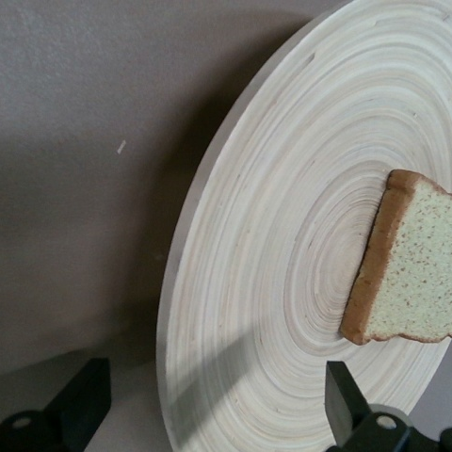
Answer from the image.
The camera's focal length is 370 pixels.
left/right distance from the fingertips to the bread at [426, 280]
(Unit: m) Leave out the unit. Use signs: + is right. 0.138
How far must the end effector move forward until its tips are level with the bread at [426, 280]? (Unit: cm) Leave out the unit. 9.0
